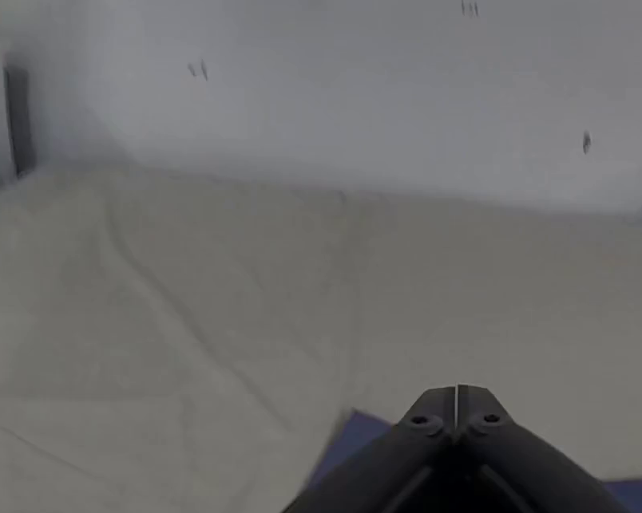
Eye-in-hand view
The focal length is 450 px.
<question>I'd like to know the distance between the point at (520,215) and the point at (313,150). Report lengths in cm.</question>
<answer>Around 51.8 cm</answer>
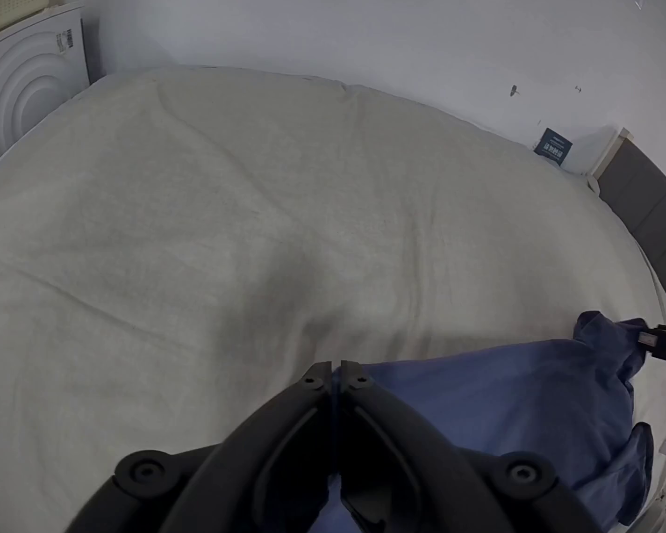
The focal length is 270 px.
<question>I'd like to know the distance between the point at (461,90) and the point at (481,184). Report lengths in cm.</question>
<answer>Around 50.3 cm</answer>
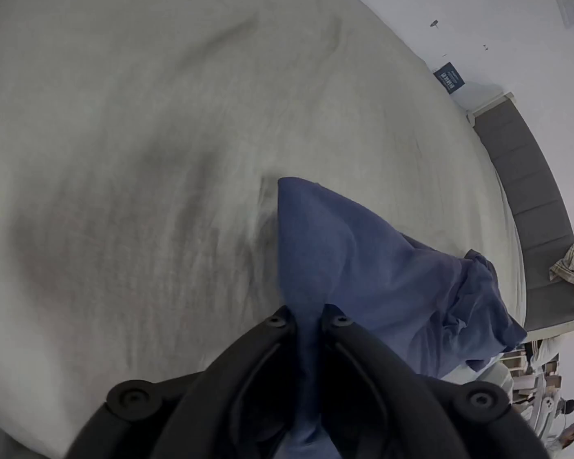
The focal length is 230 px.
<question>I'd like to know the distance between the point at (234,163) and the point at (460,169). Report lengths in cm.</question>
<answer>Around 52.9 cm</answer>
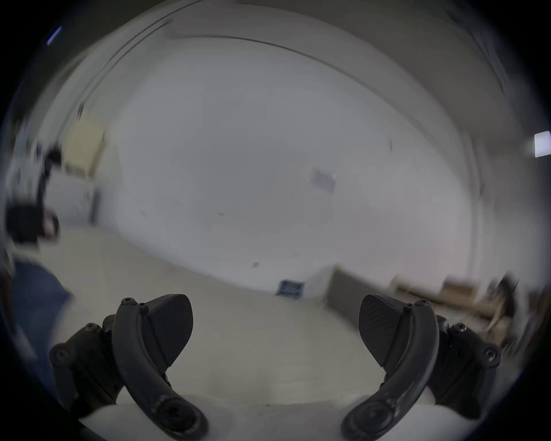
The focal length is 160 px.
<question>I'd like to know the distance between the point at (206,199) and the point at (269,267). Report lengths in cm.</question>
<answer>Around 67.9 cm</answer>
